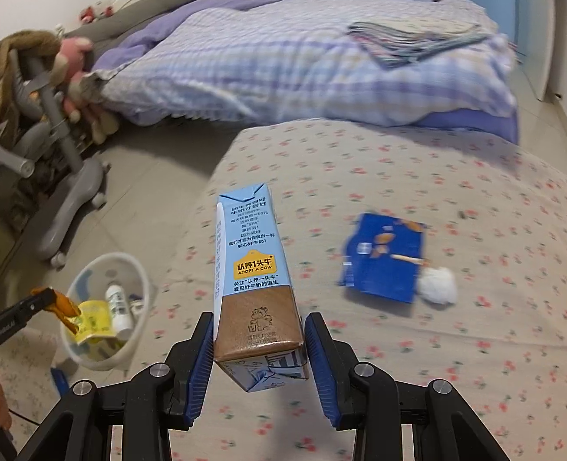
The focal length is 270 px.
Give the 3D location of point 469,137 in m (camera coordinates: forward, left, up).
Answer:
(0.330, -0.295, 0.151)

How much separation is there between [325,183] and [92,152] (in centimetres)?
168.4

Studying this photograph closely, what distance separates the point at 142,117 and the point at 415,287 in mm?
1221

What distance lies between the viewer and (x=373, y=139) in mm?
374

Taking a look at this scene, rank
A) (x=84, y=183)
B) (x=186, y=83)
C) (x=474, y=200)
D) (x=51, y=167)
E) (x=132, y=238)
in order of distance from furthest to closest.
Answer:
(x=51, y=167), (x=84, y=183), (x=132, y=238), (x=186, y=83), (x=474, y=200)

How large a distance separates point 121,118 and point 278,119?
127.7 cm

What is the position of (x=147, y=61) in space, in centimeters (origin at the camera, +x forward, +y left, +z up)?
(79.8, 50.8, 68.1)

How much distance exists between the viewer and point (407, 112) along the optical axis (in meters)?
0.341

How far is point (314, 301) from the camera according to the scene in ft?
0.819

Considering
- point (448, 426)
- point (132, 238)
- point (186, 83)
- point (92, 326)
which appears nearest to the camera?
point (448, 426)

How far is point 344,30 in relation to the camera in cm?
42.3

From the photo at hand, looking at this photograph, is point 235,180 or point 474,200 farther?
point 235,180

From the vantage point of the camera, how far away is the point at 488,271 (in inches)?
8.88

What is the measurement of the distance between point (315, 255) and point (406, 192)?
0.142 m

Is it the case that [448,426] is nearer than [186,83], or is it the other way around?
[448,426]

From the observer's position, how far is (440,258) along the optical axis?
0.248 meters

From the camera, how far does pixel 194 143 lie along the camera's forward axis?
3.529 feet

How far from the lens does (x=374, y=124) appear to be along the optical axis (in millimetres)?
393

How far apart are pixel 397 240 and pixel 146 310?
306mm

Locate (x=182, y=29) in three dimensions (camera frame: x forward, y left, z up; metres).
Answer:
(0.995, 0.472, 1.023)

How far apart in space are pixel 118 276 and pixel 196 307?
0.751ft

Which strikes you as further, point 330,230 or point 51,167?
point 51,167

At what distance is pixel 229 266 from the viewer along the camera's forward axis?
11.9 centimetres
